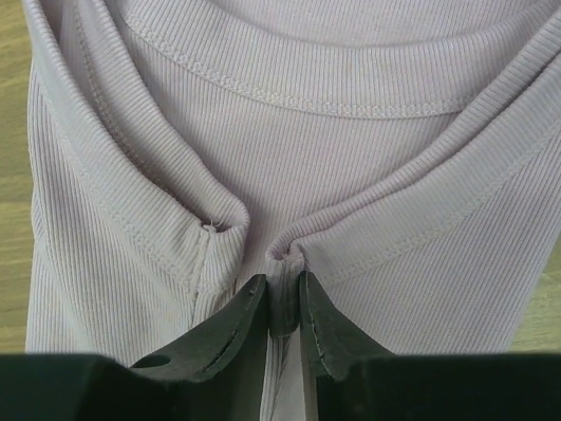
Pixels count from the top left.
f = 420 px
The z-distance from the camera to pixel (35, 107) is 16.8 centimeters.
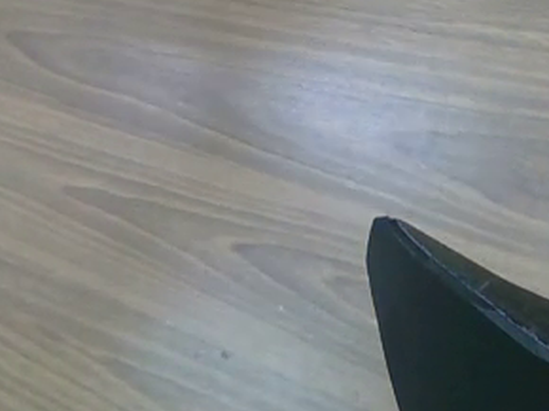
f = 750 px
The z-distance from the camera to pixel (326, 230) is 32.8 centimeters.
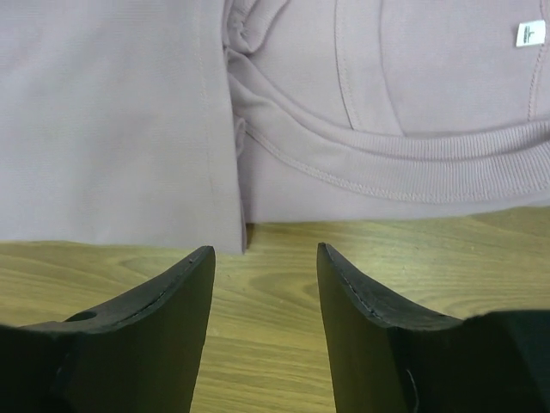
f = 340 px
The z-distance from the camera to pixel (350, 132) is 20.0 centimeters.
